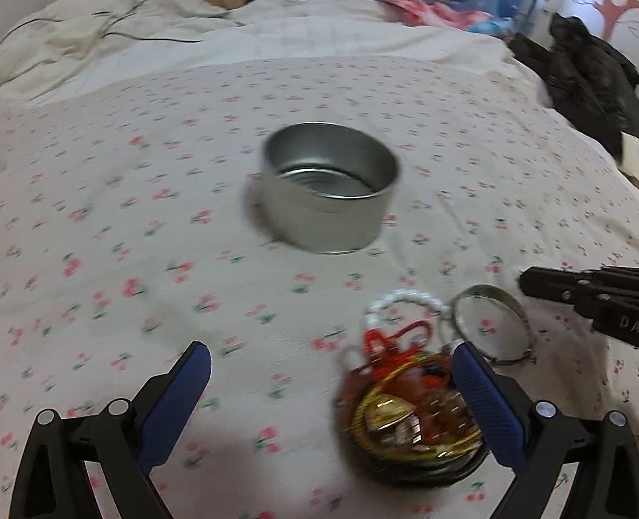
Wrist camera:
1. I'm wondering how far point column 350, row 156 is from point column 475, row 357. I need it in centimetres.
19.5 centimetres
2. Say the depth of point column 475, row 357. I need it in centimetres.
9.3 centimetres
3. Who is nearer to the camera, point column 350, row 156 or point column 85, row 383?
point column 85, row 383
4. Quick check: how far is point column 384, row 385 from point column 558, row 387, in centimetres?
12.9 centimetres
